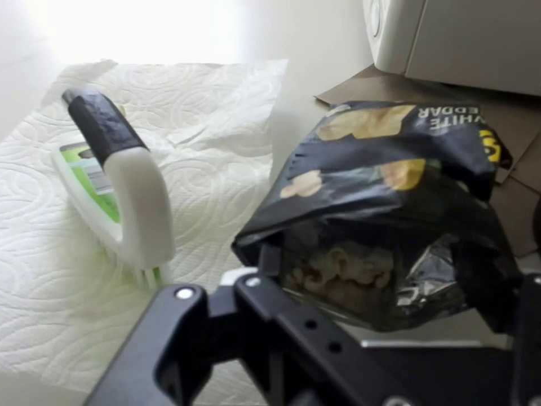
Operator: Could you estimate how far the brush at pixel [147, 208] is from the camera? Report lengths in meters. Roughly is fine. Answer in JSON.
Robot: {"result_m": 0.17}
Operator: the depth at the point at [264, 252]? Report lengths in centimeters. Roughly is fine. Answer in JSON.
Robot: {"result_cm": 14}
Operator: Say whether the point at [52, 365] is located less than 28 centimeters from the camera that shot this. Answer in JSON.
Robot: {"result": true}
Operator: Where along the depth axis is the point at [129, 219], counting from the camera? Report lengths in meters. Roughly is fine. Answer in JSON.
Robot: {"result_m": 0.17}
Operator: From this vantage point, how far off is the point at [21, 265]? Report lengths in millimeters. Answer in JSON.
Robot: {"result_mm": 188}
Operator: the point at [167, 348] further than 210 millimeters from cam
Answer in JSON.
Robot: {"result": false}
